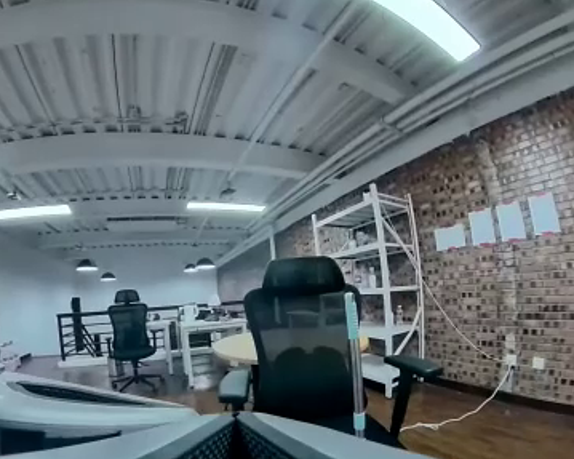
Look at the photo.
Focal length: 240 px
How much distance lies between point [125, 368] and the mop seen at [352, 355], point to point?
3.98 m
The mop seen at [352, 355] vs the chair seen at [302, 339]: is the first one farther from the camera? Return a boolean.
False
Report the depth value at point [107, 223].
4.04 m
